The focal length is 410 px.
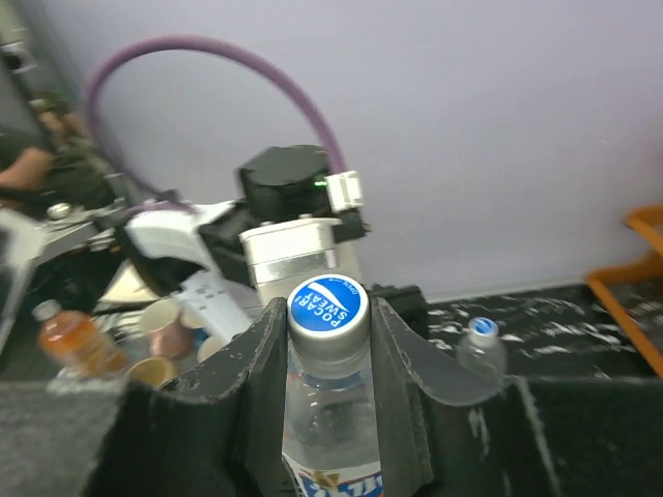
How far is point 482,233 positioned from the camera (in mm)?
810

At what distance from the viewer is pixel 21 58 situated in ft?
1.83

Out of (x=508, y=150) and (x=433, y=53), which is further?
(x=508, y=150)

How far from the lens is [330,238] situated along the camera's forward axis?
188 millimetres

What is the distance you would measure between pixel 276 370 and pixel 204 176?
2.309ft

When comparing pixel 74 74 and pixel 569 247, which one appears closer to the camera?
pixel 74 74

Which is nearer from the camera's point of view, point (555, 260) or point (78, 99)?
point (78, 99)

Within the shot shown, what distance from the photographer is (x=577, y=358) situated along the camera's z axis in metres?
0.69

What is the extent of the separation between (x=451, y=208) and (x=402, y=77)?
26.6cm

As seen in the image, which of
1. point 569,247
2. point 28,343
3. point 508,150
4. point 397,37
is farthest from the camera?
point 28,343

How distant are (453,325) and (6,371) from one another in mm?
2269

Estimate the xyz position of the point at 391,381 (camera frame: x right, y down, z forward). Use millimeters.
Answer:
(10, 23, 74)

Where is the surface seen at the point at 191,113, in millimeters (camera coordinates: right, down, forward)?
(-236, -228, 661)

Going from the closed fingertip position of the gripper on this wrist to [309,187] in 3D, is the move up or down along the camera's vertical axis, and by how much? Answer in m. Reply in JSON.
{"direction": "up", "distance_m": 0.061}

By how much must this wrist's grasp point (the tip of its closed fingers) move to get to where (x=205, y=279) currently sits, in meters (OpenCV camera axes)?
(-0.174, 0.016, 0.399)

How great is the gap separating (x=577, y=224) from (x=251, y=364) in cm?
87.4

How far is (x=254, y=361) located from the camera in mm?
86

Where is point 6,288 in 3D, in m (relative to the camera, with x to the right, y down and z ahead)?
(-0.417, 0.045, 0.508)

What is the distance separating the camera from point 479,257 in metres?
0.85

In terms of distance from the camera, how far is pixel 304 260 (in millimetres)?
185

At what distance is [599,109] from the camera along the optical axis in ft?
2.15

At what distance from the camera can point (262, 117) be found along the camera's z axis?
2.184 feet

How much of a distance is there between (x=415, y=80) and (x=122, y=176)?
0.52 meters

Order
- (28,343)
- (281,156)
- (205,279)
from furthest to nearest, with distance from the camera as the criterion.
(28,343) > (205,279) > (281,156)

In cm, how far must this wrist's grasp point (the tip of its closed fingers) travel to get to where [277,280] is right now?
4.6

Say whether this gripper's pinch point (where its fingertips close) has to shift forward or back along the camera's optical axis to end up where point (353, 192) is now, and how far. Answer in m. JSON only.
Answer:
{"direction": "forward", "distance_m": 0.048}

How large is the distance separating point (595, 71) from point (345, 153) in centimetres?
40.8
